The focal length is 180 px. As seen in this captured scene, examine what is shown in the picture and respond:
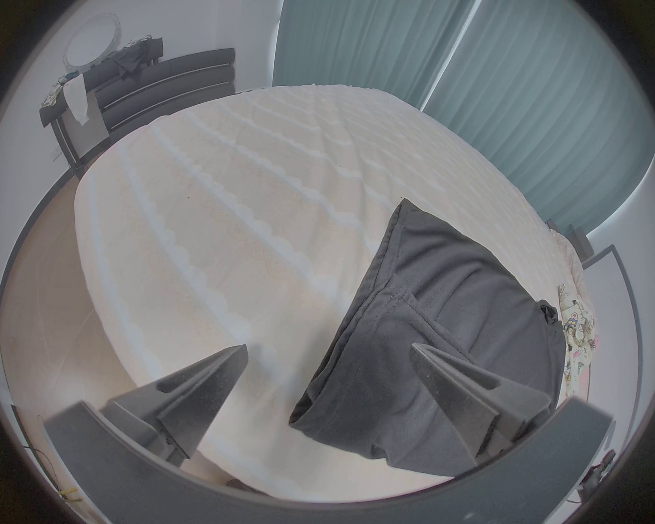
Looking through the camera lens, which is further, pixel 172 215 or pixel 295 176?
pixel 295 176

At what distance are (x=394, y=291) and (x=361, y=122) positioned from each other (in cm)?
44.1

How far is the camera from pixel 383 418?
0.11 m

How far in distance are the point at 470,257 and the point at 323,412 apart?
0.26m

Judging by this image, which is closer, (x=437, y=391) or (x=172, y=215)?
(x=437, y=391)

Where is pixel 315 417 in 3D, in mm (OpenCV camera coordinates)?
(-8, 111, 101)

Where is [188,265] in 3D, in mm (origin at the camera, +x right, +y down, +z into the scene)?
(-124, 3, 134)

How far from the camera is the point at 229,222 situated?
0.16 metres

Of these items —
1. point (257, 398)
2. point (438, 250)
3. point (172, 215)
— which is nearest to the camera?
point (257, 398)

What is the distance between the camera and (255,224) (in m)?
0.17

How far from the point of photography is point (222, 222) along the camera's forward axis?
16.2 cm

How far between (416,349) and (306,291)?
0.319ft

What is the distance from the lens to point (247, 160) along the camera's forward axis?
0.21 m

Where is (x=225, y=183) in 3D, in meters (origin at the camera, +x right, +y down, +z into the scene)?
(-0.123, -0.095, 0.187)

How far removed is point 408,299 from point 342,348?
0.269 feet

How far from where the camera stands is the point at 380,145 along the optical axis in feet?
1.08

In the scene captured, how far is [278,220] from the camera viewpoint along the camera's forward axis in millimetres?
179

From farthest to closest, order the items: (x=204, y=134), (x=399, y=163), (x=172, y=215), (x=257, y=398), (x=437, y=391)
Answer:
(x=399, y=163) → (x=204, y=134) → (x=172, y=215) → (x=257, y=398) → (x=437, y=391)

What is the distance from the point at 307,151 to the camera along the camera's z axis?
252 millimetres

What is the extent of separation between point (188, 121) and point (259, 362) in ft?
1.44

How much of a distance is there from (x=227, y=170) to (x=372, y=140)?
300 mm

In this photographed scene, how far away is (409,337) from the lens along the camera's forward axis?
0.474ft

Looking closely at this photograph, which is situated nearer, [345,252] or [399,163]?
[345,252]
